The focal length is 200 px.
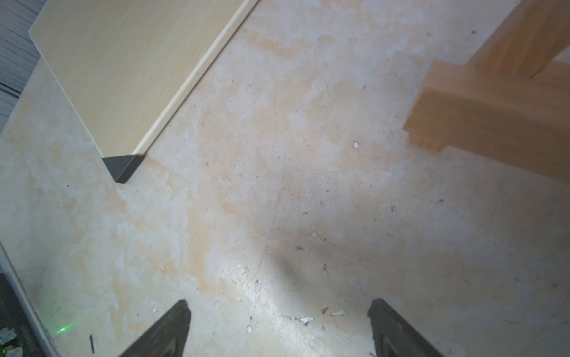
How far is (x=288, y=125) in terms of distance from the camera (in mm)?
150

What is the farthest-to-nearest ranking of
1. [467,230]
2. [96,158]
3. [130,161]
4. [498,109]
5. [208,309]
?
[96,158]
[130,161]
[208,309]
[467,230]
[498,109]

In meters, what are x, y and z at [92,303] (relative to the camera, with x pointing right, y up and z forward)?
(-0.176, -0.098, 0.185)

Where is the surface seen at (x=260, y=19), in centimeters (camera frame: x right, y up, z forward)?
(-1.8, 13.5, 16.9)

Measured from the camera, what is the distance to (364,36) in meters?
0.14

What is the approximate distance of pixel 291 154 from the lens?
0.15 m

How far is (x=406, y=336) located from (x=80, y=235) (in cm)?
27.9

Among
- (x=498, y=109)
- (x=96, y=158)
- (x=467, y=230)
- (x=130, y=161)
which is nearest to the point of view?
(x=498, y=109)

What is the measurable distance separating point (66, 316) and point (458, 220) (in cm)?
33.3

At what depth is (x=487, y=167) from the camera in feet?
0.36

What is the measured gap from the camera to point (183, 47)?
0.18 metres

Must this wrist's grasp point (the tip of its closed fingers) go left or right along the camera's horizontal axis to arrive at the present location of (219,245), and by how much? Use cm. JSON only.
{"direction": "left", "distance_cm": 4.9}

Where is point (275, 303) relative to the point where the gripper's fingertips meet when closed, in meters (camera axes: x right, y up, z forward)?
(-0.005, -0.022, 0.041)

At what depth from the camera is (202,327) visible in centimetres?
15.0

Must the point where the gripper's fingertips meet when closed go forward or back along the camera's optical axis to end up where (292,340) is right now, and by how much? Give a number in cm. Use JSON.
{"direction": "forward", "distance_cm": 3.5}

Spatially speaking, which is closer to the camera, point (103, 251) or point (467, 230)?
point (467, 230)

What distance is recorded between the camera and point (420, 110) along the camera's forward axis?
8.7cm

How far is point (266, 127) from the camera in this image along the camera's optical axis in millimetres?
155

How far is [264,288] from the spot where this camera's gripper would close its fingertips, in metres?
0.05

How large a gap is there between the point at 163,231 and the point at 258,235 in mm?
89

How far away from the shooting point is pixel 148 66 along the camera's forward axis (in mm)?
197

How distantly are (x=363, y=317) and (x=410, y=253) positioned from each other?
0.04 m

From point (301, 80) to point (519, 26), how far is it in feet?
0.36

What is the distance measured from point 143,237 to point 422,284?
21.3cm

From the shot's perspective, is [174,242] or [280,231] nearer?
[280,231]

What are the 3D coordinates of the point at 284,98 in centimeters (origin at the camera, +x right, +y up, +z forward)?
(0.2, 6.6, 15.4)

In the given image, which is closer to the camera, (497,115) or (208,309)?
(497,115)
